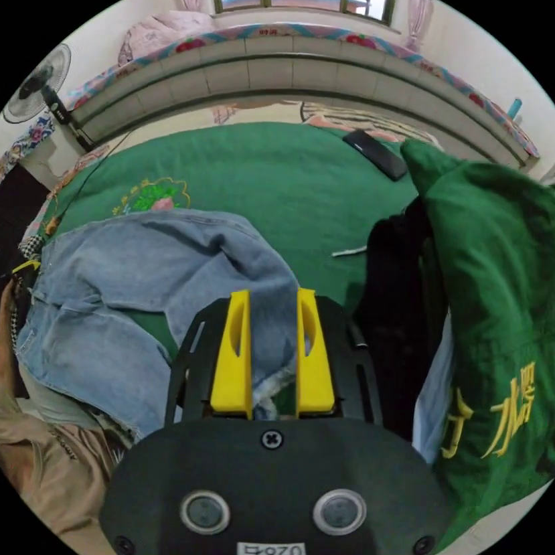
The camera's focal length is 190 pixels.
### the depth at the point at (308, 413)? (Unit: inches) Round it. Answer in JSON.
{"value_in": 2}

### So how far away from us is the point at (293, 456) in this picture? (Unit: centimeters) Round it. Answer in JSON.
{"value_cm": 4}

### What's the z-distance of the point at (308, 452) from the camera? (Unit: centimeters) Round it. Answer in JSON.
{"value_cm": 4}

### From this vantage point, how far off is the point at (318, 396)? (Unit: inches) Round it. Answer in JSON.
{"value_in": 2}

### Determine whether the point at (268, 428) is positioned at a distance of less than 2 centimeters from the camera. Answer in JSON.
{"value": false}

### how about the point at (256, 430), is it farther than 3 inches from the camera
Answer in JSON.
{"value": false}

